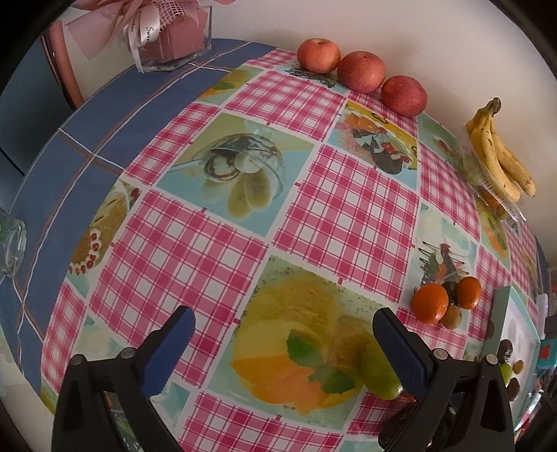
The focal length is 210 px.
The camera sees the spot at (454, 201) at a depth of 8 in.
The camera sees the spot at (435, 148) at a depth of 10 in.
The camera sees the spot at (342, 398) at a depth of 5 in.
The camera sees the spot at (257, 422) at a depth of 5 in.
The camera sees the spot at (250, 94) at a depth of 8 in.
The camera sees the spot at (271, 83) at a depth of 9 in.
